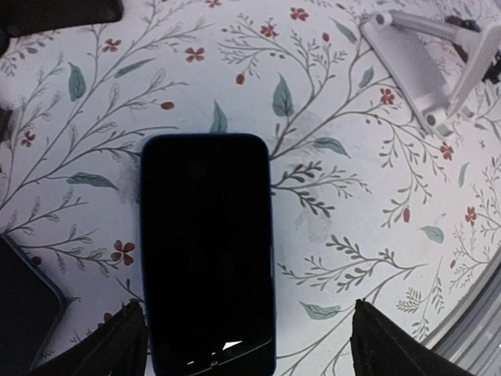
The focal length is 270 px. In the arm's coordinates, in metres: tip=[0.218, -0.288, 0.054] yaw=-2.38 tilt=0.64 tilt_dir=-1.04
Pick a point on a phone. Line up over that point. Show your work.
Phone: at (206, 199)
Going straight down, the gripper lands at: (235, 295)
Error right in the picture ≈ -0.015 m
Error up in the picture ≈ 0.051 m
Picture right, in the arm's axes = (cos(yaw), sin(yaw)) = (cos(-2.38), sin(-2.38)) = (-0.724, -0.690)
Picture up, in the arm's axes = (-sin(yaw), cos(yaw)) = (0.690, -0.724)
Move = error right * picture right + error up * picture up = -0.015 * (-0.724, -0.690) + 0.051 * (0.690, -0.724) = (0.046, -0.027) m
Goal = tip + move = (0.218, -0.288) + (0.046, -0.027) = (0.264, -0.315) m
Distance to move = sqrt(0.046^2 + (-0.027)^2) = 0.053 m
Already lined up (within 0.02 m)? 0.053 >= 0.02, so no
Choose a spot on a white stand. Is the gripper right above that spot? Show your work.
White stand: at (388, 31)
Going straight down, the gripper lands at: (235, 295)
Error right in the picture ≈ 0.131 m
Error up in the picture ≈ 0.197 m
Picture right, in the arm's axes = (cos(yaw), sin(yaw)) = (cos(-2.38), sin(-2.38)) = (-0.724, -0.690)
Picture up, in the arm's axes = (-sin(yaw), cos(yaw)) = (0.690, -0.724)
Move = error right * picture right + error up * picture up = 0.131 * (-0.724, -0.690) + 0.197 * (0.690, -0.724) = (0.041, -0.233) m
Goal = tip + move = (0.218, -0.288) + (0.041, -0.233) = (0.259, -0.521) m
Distance to move = sqrt(0.041^2 + (-0.233)^2) = 0.237 m
Lined up (within 0.02 m)? 0.237 >= 0.02, so no
